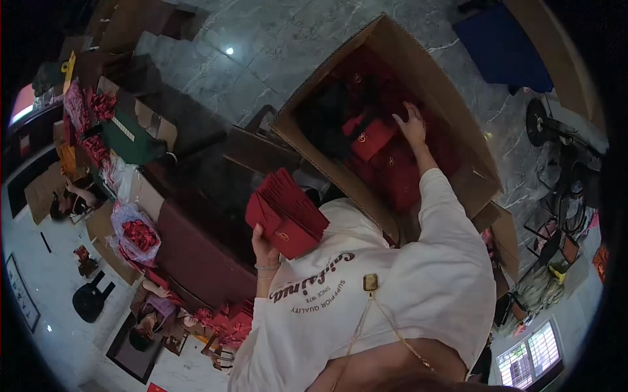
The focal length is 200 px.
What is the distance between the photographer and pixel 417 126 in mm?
484

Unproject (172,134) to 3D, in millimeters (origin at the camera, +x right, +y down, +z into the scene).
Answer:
(-661, -318, 777)

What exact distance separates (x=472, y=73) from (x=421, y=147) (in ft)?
3.711

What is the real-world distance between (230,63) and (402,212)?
4.316 ft

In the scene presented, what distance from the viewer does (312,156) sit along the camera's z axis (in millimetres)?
628

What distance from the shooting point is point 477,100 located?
91.3 centimetres

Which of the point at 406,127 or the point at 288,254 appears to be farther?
the point at 406,127

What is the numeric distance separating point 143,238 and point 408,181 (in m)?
1.167

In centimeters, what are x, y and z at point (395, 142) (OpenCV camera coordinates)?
(31.0, -20.5, 64.6)

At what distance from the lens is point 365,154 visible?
0.633 m

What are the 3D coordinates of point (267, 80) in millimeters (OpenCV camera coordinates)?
(-250, -734, 1064)

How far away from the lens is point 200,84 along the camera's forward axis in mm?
1081

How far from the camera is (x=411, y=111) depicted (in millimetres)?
489

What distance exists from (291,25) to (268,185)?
1156 millimetres

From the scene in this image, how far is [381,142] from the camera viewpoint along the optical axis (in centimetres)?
61.7

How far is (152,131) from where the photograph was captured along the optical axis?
30.22 inches

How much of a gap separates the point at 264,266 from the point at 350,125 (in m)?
0.476

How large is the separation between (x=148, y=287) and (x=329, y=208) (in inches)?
57.80

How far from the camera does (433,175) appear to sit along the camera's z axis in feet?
1.403
